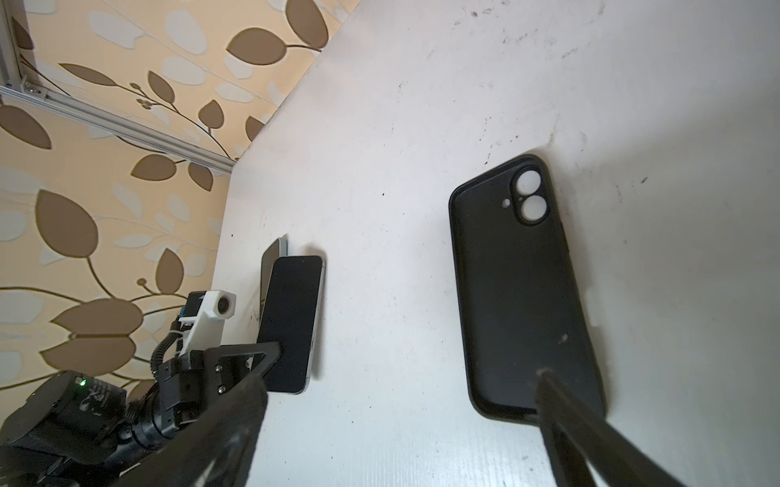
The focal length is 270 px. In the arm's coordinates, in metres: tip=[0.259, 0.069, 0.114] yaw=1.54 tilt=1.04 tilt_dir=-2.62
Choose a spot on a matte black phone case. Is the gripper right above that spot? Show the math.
Matte black phone case: pixel (524, 330)
Spot straight below the gripper: (510, 371)
Gap right in the image ≈ 0.011 m
Gap up in the image ≈ 0.021 m
Image right, in the arm's axes = (cos(yaw), sin(yaw)) = (cos(1.54), sin(1.54)) = (0.031, 1.000)
Image up, in the arm's axes = (-sin(yaw), cos(yaw)) = (-1.000, 0.031)
Move = gap right · image right + gap up · image up = 0.011 · (0.031, 1.000) + 0.021 · (-1.000, 0.031) = (-0.021, 0.012) m
New position = tip + move = (0.259, 0.069) + (-0.021, 0.012) = (0.238, 0.081) m
Length of the move = √((-0.021)² + 0.012²) = 0.024 m
Lined up (within 0.02 m)? 0.024 ≥ 0.02, so no
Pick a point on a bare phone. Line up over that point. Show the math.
Bare phone: pixel (291, 313)
Spot straight below the gripper: (510, 371)
Gap right in the image ≈ -0.257 m
Gap up in the image ≈ 0.050 m
Image right, in the arm's axes = (cos(yaw), sin(yaw)) = (cos(1.54), sin(1.54)) = (0.031, 1.000)
Image up, in the arm's axes = (-sin(yaw), cos(yaw)) = (-1.000, 0.031)
Move = gap right · image right + gap up · image up = -0.257 · (0.031, 1.000) + 0.050 · (-1.000, 0.031) = (-0.058, -0.255) m
New position = tip + move = (0.259, 0.069) + (-0.058, -0.255) = (0.201, -0.186) m
Length of the move = √((-0.058)² + (-0.255)²) = 0.262 m
Lined up before moving (within 0.02 m)? 0.262 ≥ 0.02, so no
